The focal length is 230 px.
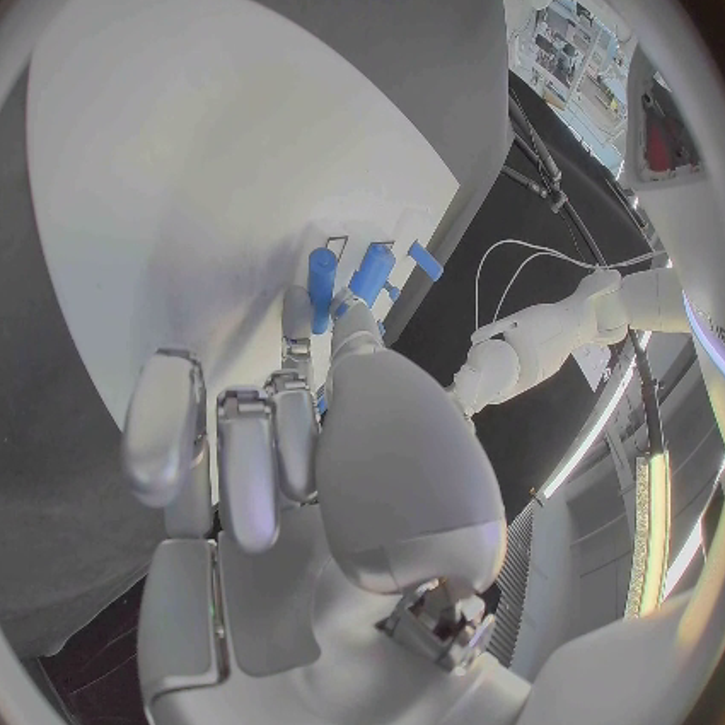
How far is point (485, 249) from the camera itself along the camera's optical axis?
25.88 inches

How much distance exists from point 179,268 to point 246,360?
0.255ft

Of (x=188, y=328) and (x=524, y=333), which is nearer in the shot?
(x=188, y=328)

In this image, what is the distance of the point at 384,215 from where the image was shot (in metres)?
0.165

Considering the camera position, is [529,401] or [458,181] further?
[529,401]

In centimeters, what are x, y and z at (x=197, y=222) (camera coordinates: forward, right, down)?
(5.8, -5.4, -3.8)

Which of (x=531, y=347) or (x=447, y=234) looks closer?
(x=531, y=347)

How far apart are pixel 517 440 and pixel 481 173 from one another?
97.6 cm

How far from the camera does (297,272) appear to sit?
0.123 meters

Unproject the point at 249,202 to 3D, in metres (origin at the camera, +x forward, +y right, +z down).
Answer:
(0.071, -0.041, -0.049)

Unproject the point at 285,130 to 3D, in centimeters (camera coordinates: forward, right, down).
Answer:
(6.3, -2.6, -6.7)

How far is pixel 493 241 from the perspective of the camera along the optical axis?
0.635m

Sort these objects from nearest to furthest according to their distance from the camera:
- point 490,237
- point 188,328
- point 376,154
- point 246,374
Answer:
point 188,328, point 376,154, point 246,374, point 490,237

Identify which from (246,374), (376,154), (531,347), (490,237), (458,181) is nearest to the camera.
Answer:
(376,154)

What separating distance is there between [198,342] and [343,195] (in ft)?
0.318

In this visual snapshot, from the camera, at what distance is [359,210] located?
13.4 cm

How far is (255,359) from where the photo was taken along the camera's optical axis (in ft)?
0.464

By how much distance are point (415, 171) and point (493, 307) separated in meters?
0.689

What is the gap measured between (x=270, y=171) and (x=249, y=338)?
0.078 metres

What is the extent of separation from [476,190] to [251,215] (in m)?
0.506

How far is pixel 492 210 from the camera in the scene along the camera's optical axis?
599 millimetres

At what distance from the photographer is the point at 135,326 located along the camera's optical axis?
0.184ft

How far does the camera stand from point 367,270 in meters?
0.148
